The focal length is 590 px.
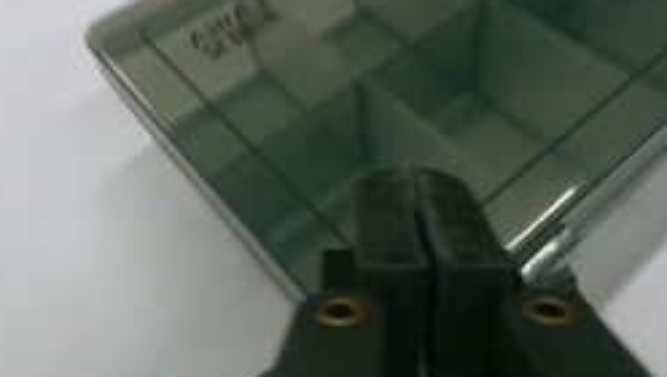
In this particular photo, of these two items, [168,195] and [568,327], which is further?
[168,195]

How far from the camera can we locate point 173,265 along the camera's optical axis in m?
0.181

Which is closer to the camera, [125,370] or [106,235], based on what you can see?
[125,370]

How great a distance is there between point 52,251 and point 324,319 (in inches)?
5.78

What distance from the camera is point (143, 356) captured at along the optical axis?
16.5cm

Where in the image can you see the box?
(490, 30)

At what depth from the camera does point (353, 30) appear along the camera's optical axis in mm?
221

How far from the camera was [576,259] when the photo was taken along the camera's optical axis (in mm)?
166

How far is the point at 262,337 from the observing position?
0.165 metres

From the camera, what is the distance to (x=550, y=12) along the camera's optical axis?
203mm

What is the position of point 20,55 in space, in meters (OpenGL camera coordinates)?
(-0.129, 0.055, -0.244)

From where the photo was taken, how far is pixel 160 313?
17.2 centimetres

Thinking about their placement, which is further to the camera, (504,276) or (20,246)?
(20,246)

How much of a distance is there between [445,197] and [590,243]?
0.313 feet

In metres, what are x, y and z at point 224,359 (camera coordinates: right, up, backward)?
(-0.030, -0.047, -0.162)

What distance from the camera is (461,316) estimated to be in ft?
0.247

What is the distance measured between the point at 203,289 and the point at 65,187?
6.6 centimetres

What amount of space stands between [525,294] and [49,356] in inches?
5.72
